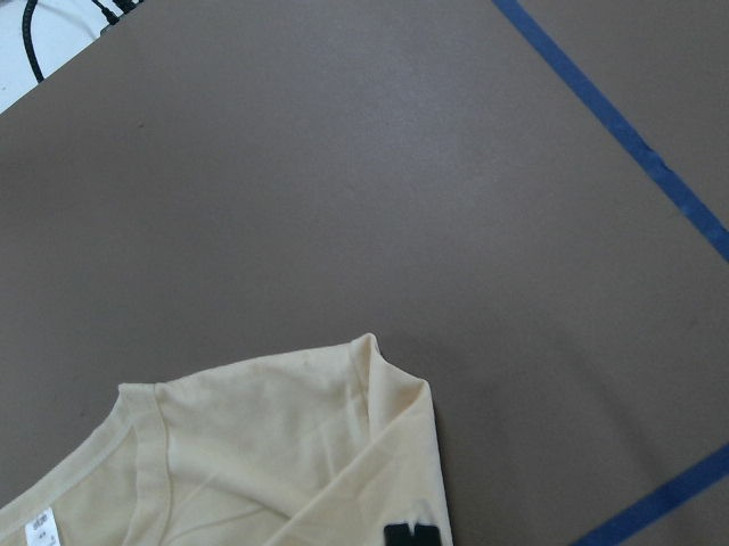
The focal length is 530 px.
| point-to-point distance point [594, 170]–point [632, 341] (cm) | 8.6 |
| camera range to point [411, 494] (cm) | 24.3 |
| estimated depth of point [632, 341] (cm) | 24.1 |
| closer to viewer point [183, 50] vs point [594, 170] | point [594, 170] |
